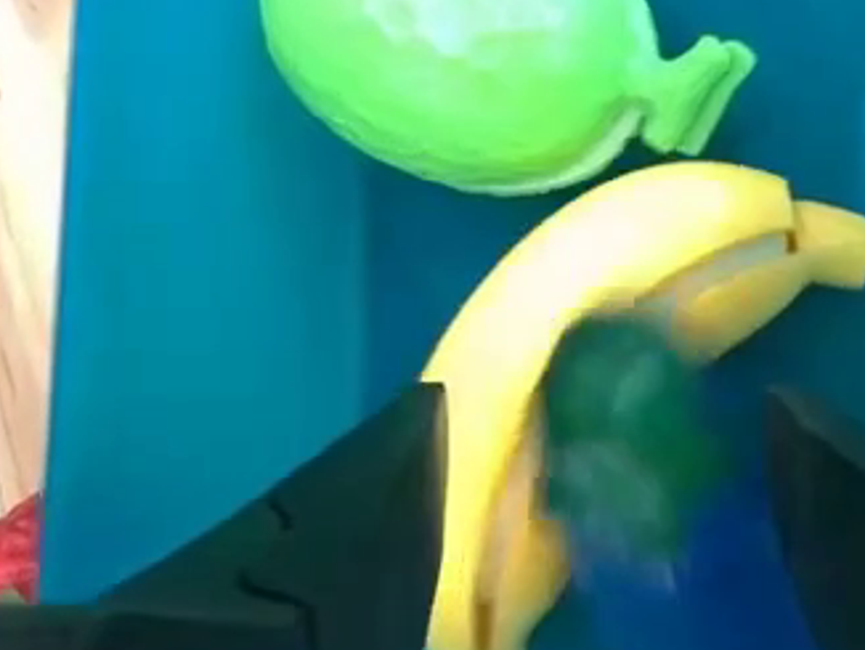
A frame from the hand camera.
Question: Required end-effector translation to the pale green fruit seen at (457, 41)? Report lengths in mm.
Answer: left 24, up 43, forward 38

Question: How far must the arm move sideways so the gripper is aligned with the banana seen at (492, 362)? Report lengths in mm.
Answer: left 17

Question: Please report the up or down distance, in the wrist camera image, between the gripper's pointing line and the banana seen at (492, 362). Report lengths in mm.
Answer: up 6

